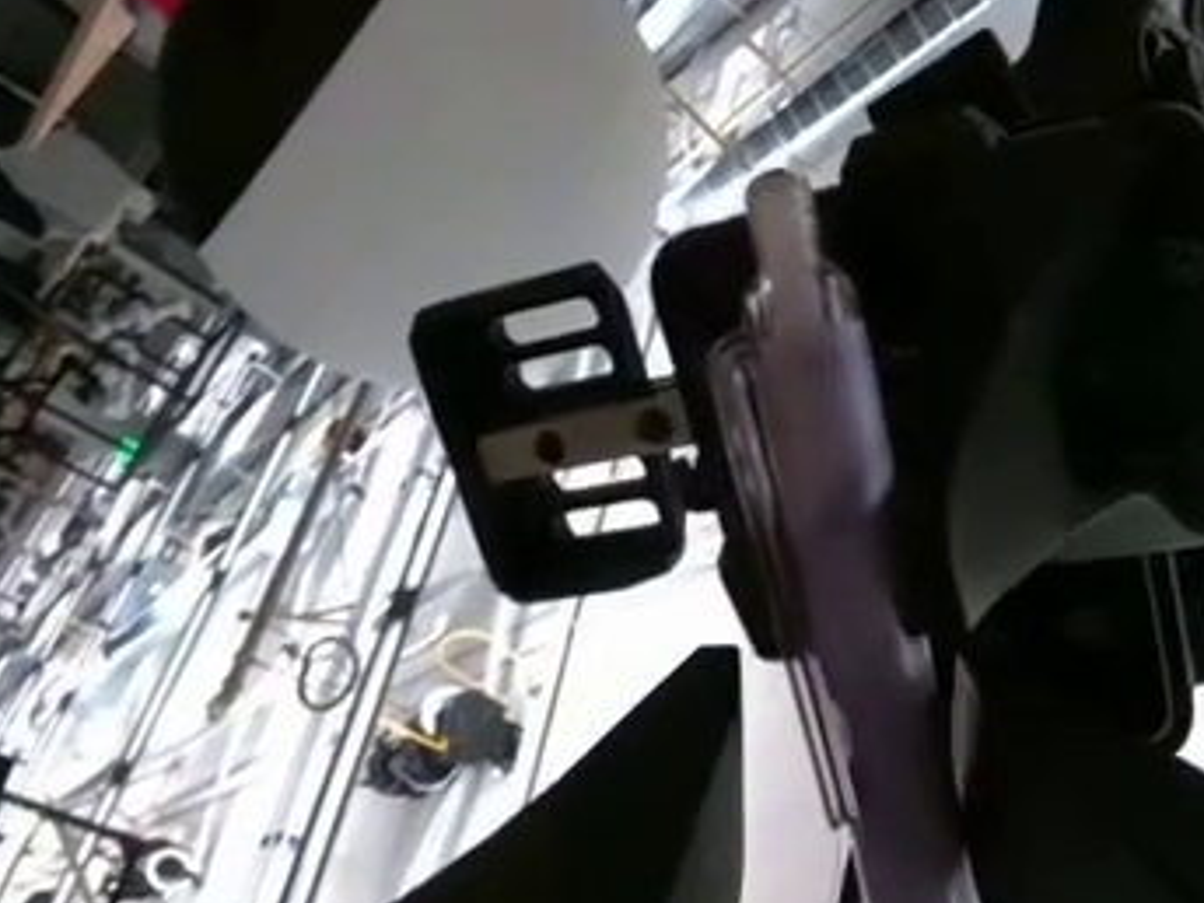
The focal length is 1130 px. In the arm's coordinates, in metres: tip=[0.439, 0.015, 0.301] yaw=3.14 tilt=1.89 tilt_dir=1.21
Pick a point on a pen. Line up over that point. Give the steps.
Pen: at (887, 806)
Where the gripper would land: (842, 686)
Error right in the picture ≈ 0.000 m
Error up in the picture ≈ 0.010 m, ignoring height (the point only appears below the landing spot because of the viewpoint)
Picture right, in the arm's axes = (cos(yaw), sin(yaw)) = (cos(3.14), sin(3.14)) = (-1.000, 0.002)
Picture up, in the arm's axes = (-sin(yaw), cos(yaw)) = (-0.002, -1.000)
Move = error right × picture right + error up × picture up = 0.000 × (-1.000, 0.002) + 0.010 × (-0.002, -1.000) = (0.000, -0.010) m
Target = tip + move = (0.439, 0.015) + (0.000, -0.010) = (0.439, 0.005) m
Distance to move = √(0.000² + (-0.010)²) = 0.010 m
Lined up before moving (within 0.02 m)? 0.010 < 0.02, so yes
